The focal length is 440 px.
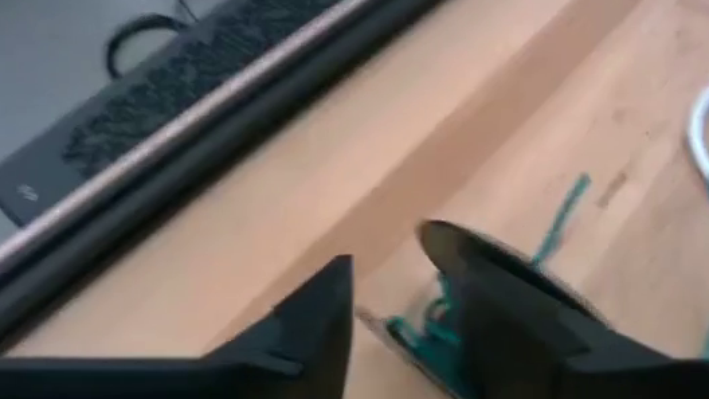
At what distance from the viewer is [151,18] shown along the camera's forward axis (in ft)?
4.507

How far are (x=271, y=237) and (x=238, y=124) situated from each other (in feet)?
0.164

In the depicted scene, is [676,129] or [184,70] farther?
[184,70]

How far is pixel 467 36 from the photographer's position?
0.230 metres

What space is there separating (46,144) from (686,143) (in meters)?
0.513

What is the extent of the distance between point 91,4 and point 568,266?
1.702m

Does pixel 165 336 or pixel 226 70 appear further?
pixel 226 70

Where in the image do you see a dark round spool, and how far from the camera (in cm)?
(447,243), 10.9 cm

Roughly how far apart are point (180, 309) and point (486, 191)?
131mm

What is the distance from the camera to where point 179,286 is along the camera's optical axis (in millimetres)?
168

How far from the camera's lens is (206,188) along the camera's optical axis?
0.621 ft

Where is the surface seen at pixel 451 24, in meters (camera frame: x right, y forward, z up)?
(0.053, 0.234, 0.095)

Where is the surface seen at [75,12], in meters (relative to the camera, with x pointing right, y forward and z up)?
(-0.899, 1.408, 0.602)

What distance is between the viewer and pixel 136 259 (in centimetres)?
17.4

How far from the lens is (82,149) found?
0.424m

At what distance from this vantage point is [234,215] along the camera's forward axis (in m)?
0.183

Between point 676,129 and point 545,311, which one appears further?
point 676,129

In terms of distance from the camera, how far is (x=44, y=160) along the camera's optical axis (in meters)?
0.419
